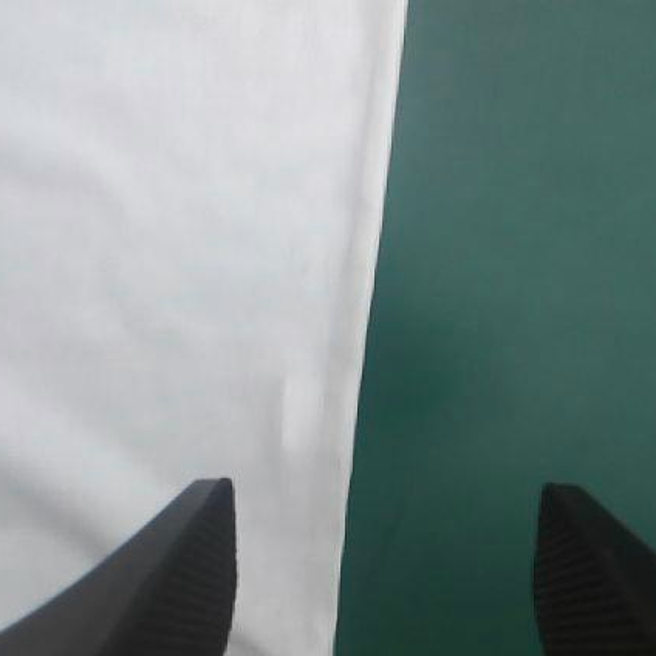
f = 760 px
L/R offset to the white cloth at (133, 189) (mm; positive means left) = +71
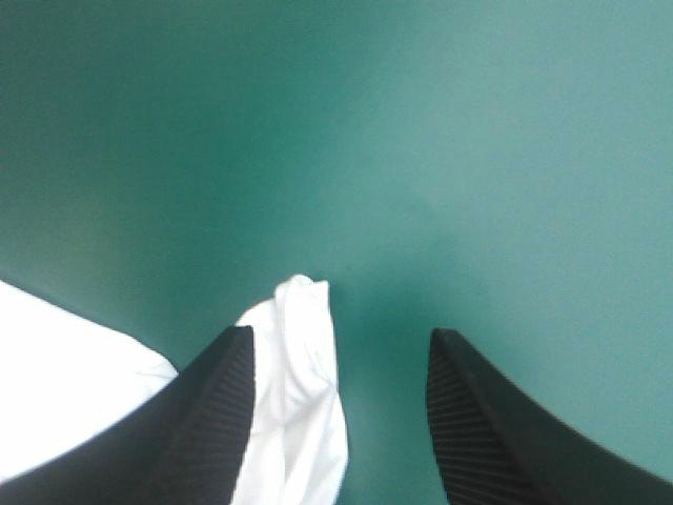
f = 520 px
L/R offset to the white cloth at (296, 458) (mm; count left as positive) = +17
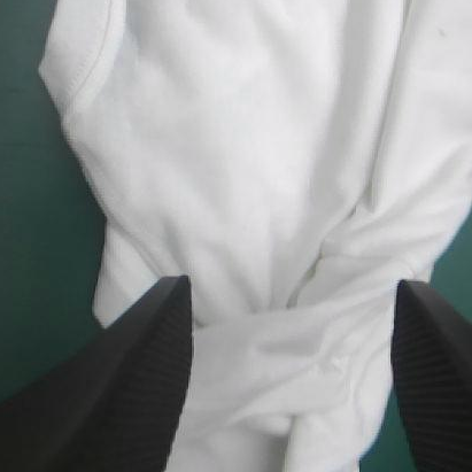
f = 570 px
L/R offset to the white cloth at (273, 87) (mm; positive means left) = +8
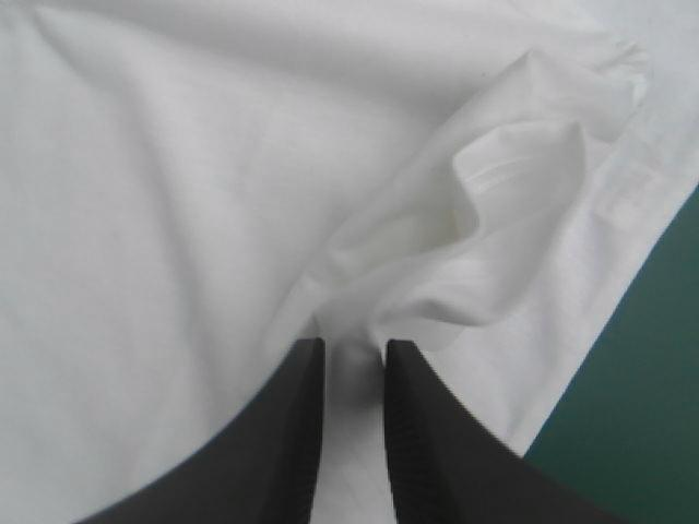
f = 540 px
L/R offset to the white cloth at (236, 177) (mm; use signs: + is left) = +42
